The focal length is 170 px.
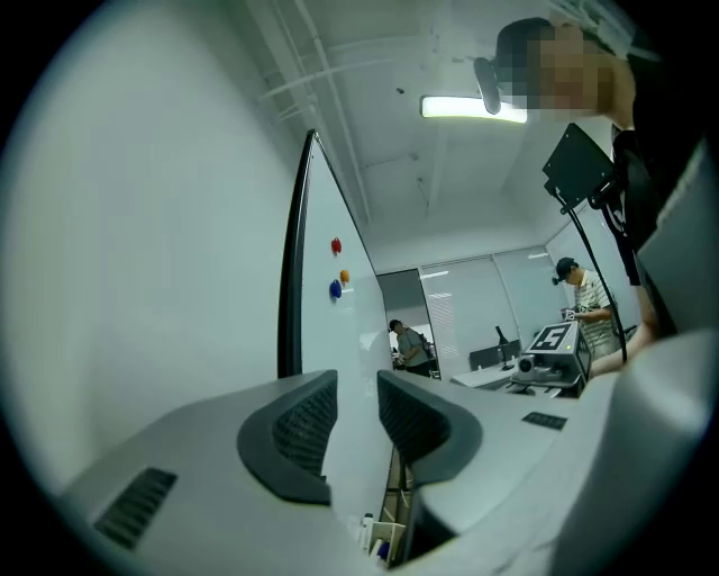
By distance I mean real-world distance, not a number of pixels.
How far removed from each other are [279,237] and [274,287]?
13.46 inches

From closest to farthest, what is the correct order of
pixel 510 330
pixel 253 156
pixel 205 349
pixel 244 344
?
pixel 205 349
pixel 244 344
pixel 253 156
pixel 510 330

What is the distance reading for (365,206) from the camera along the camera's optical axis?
2284mm

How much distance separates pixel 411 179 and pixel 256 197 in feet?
7.024

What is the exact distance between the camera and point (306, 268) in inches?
6.69

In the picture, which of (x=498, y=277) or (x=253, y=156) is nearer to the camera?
(x=253, y=156)

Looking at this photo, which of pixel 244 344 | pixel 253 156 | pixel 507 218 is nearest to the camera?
pixel 244 344

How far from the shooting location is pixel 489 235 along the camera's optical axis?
215.2cm

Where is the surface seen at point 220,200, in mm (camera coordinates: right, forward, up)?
(-589, 557, 369)

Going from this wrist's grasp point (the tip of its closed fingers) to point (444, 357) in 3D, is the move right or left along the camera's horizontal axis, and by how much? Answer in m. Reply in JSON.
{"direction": "right", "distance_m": 1.029}

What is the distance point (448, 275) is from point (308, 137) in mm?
2316

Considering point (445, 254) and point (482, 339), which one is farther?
point (445, 254)

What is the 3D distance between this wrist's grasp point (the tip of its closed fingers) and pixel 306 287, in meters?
0.097

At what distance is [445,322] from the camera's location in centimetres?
197.9

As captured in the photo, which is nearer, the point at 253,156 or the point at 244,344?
the point at 244,344

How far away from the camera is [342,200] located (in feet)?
1.343

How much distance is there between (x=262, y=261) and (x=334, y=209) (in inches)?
26.93

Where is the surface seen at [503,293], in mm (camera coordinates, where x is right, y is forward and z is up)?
(1967, 1894, -79)

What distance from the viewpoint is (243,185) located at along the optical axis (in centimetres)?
69.7

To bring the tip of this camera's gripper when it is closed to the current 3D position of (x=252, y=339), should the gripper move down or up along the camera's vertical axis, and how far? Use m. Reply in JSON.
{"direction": "down", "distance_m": 0.175}

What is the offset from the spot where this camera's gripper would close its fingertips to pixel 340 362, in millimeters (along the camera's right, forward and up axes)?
(-33, 108, -49)

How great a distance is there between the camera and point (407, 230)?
2.458 metres

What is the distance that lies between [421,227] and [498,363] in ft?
7.078

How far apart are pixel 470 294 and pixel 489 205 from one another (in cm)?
168.1

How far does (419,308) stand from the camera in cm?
223.2

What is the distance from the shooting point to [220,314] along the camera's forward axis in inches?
20.53

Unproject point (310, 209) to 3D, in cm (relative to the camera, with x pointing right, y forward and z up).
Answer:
(-6.3, 20.3, 10.0)
